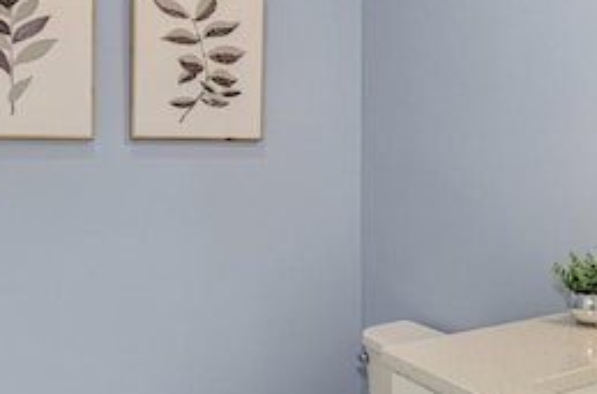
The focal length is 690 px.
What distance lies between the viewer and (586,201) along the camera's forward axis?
1460mm

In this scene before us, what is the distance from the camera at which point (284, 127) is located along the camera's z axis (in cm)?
222

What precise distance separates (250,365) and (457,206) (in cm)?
83

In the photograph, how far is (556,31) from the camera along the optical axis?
59.6 inches

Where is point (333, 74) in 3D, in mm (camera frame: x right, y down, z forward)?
(123, -414, 2284)

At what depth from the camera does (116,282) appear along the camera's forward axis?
201 centimetres

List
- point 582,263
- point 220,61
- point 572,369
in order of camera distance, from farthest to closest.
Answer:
point 220,61 → point 582,263 → point 572,369

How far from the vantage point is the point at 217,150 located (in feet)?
6.96

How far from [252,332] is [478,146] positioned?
93cm

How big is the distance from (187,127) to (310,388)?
3.08ft

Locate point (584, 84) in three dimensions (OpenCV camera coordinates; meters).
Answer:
(0.64, -0.25, 1.45)

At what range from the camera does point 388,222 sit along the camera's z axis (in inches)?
86.7

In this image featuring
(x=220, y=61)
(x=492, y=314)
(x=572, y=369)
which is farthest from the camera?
(x=220, y=61)

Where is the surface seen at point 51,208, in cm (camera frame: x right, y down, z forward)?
(-64, 2, 193)

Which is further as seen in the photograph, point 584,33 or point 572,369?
point 584,33

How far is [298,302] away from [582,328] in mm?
1088

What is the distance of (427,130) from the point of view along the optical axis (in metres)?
1.98

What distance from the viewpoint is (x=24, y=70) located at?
6.01ft

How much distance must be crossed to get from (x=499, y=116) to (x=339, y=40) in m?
0.76

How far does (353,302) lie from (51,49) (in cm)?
123

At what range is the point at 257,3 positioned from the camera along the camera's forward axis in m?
2.11

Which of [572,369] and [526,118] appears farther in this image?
[526,118]

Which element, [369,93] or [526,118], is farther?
[369,93]
